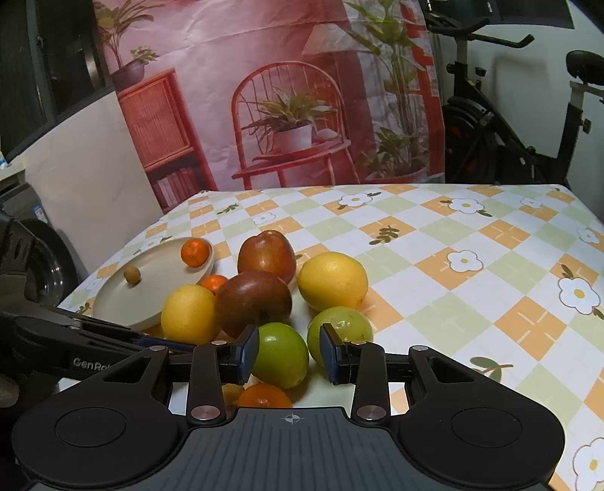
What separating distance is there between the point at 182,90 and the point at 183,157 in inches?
9.15

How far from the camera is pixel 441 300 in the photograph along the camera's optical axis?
226 mm

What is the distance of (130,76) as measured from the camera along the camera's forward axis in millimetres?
647

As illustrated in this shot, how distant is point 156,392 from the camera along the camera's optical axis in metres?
0.07

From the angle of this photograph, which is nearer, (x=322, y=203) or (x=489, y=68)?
(x=322, y=203)

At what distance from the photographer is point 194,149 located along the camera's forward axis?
2.767 ft

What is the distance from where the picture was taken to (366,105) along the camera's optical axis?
929 mm

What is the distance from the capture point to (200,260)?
1.209ft

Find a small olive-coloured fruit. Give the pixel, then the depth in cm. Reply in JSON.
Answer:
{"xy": [132, 274], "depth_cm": 37.6}

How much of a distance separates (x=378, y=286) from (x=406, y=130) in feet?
3.40

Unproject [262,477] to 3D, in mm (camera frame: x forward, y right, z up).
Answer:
(40, -5, -38)

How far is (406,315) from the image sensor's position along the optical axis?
0.23m

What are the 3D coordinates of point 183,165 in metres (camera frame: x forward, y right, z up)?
(0.858, -0.354, 0.332)

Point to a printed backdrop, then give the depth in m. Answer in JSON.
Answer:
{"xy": [283, 94], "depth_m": 0.837}

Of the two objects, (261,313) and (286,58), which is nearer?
(261,313)

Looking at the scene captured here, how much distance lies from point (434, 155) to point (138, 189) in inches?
53.50

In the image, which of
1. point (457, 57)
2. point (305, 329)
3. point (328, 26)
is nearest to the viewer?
point (305, 329)

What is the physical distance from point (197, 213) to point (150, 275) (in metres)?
0.23

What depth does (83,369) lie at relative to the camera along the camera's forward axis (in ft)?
0.34
